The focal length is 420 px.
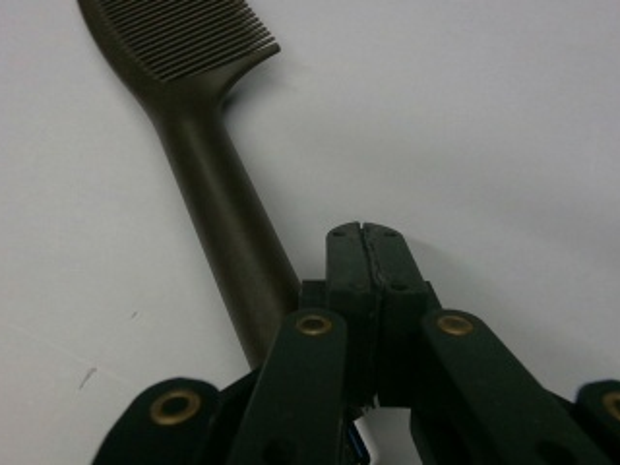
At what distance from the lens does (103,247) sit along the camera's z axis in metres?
0.13

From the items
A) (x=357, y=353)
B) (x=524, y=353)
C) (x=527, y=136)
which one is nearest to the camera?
(x=357, y=353)

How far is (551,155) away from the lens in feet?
0.40

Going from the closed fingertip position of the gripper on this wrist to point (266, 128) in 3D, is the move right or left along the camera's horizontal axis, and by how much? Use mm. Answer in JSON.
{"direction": "left", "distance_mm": 27}

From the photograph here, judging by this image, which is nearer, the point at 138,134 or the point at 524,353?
the point at 524,353

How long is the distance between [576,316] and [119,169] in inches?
5.48

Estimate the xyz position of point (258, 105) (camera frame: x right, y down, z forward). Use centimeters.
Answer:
(-1.7, -4.1, 13.8)

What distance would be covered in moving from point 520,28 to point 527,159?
0.05 m

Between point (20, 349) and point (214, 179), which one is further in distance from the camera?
point (20, 349)

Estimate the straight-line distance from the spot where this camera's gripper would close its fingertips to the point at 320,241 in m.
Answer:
0.01

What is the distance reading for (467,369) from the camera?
0.199ft

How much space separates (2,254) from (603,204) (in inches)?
6.95

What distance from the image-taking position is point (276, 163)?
13.0cm

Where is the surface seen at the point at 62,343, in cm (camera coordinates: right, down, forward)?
(-6.8, 3.1, 11.7)

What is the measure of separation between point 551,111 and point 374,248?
0.08 metres

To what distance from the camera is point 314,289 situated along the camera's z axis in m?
0.09

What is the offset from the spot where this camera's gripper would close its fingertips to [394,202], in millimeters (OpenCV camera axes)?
(12, -17, 10)

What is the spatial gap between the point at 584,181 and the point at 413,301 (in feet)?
0.27

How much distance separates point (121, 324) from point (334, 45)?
0.364 ft

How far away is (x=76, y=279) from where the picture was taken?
123mm

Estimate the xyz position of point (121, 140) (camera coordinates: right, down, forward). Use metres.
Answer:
(-0.061, -0.030, 0.138)

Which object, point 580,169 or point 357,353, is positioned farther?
point 580,169

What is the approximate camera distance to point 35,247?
0.13m

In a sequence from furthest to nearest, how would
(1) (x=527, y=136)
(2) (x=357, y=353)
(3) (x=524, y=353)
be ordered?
(1) (x=527, y=136) > (3) (x=524, y=353) > (2) (x=357, y=353)

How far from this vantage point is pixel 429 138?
0.13 m

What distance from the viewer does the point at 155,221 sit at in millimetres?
127

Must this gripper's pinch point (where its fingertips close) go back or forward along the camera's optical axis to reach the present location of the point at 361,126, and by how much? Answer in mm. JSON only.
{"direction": "forward", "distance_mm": 20}
